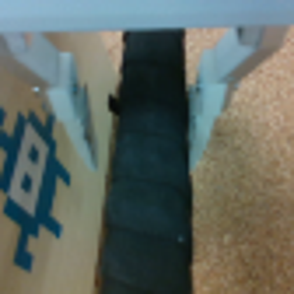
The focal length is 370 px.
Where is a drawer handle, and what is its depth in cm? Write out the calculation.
Location: (148, 176)
Edge pixels: (113, 161), (187, 161)
Apparent span = 187 − 113 = 74 px
Real span ≈ 2.5 cm
Depth = focal length × real span / apparent span = 370 × 2.5 / 74 = 12.5 cm
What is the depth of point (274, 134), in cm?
30.4
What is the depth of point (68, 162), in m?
0.225
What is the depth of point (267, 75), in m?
0.339
